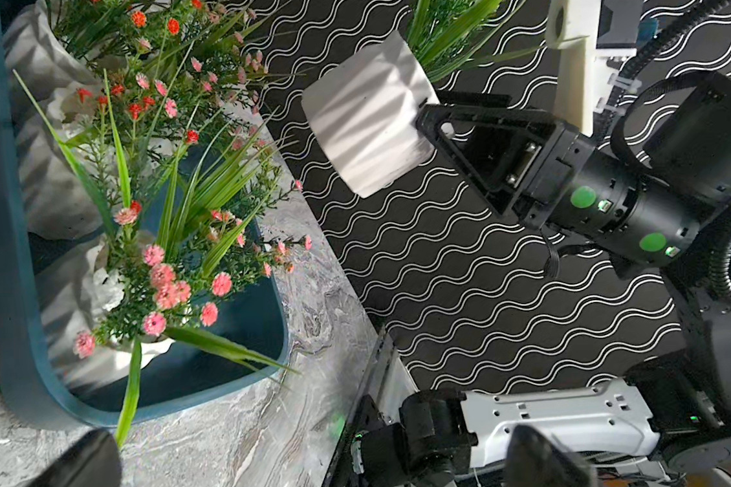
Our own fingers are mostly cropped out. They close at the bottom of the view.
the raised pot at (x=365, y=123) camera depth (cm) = 29.6
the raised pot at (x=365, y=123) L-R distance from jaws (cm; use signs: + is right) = 3.4
